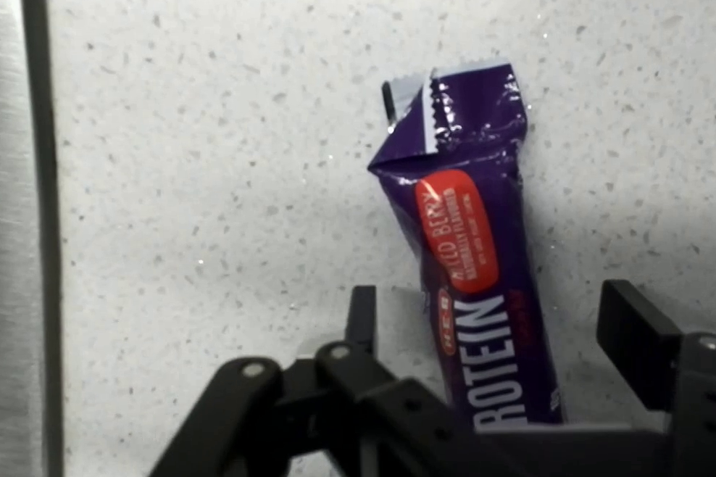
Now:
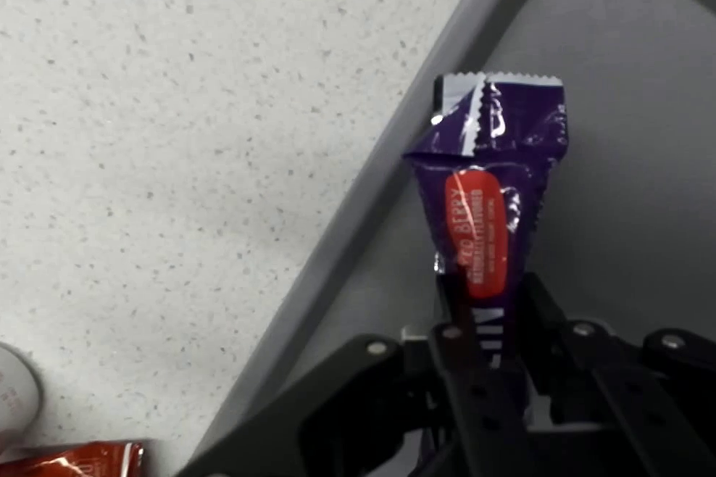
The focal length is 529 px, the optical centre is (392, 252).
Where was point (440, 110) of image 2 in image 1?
moved
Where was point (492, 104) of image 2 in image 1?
moved
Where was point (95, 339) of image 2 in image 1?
out of view
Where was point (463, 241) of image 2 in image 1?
moved
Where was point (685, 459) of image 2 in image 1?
on the gripper
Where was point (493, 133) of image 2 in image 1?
moved
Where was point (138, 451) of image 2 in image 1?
out of view
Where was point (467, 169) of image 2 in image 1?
moved
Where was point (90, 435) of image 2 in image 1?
out of view
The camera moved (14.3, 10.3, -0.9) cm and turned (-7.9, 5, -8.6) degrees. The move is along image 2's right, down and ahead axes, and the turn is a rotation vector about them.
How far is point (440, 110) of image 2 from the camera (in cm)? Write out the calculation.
Same point in image 1: it moved, so can't triangulate
Depth by eye ~ 14.2 cm
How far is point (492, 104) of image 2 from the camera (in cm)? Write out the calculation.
Same point in image 1: it moved, so can't triangulate
Depth by eye ~ 13.8 cm
